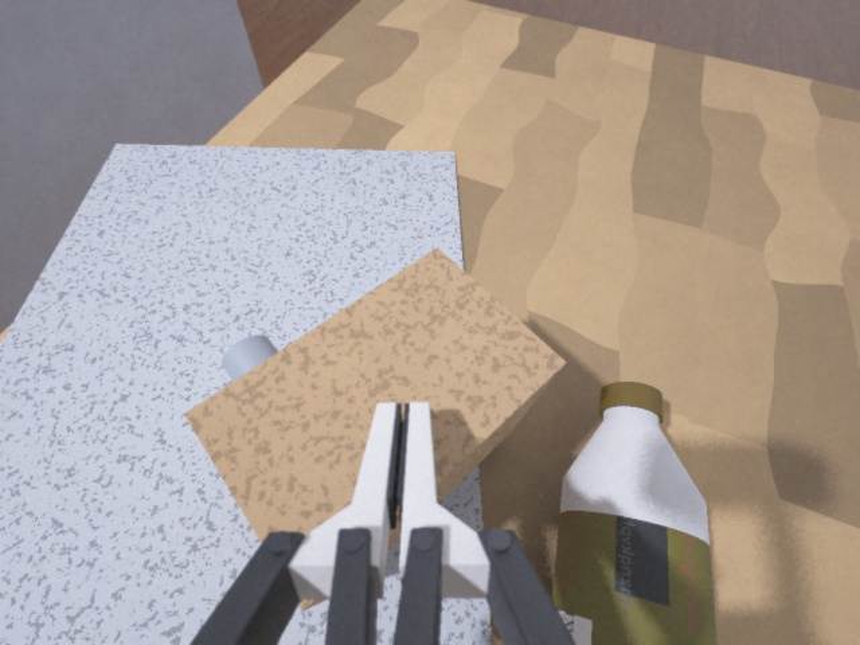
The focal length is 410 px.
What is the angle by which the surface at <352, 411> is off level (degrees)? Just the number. 0
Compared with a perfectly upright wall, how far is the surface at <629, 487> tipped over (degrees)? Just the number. 65
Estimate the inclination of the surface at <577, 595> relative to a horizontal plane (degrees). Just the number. 61
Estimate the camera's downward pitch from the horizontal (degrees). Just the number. 60
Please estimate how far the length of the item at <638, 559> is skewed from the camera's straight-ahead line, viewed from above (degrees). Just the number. 11
